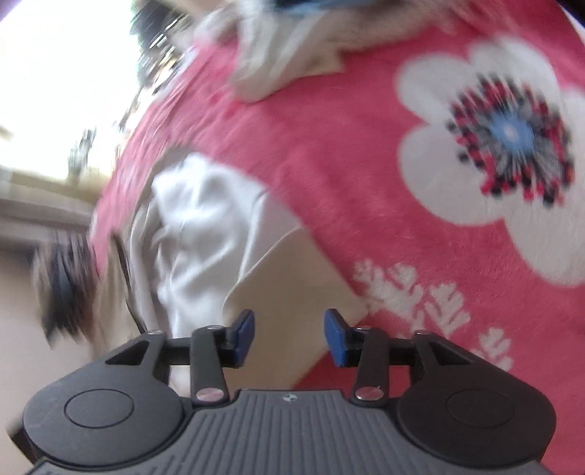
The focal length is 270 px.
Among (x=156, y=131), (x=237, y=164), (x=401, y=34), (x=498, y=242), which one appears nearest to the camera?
(x=498, y=242)

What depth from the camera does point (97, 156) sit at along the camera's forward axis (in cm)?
196.4

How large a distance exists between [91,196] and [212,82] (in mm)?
1866

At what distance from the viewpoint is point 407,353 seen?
0.080 meters

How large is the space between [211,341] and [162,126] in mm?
572

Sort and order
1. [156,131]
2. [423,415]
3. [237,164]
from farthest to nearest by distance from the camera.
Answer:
[156,131], [237,164], [423,415]

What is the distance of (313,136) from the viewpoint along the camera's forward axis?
0.257m

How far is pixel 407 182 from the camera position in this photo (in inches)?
7.75

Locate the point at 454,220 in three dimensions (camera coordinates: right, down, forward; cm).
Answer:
(11.8, -2.3, 17.1)

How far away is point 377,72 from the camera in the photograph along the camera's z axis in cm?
22.4

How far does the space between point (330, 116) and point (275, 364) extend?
0.754 ft

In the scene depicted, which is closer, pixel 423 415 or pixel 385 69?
pixel 423 415

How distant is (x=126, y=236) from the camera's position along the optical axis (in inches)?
20.01

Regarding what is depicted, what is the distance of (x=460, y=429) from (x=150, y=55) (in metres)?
2.361

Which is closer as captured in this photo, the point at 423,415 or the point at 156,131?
the point at 423,415

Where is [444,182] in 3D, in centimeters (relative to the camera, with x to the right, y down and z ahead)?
(11.6, -5.3, 17.9)

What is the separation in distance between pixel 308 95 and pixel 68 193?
2.069 metres

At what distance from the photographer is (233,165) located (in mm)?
324

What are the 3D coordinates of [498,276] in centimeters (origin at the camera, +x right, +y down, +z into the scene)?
(14.1, 1.6, 14.7)

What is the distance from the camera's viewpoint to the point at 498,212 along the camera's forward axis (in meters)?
0.151

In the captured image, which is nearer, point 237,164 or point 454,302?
point 454,302

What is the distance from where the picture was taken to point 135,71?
157.0 centimetres

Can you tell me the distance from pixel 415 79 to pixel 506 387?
0.255 metres
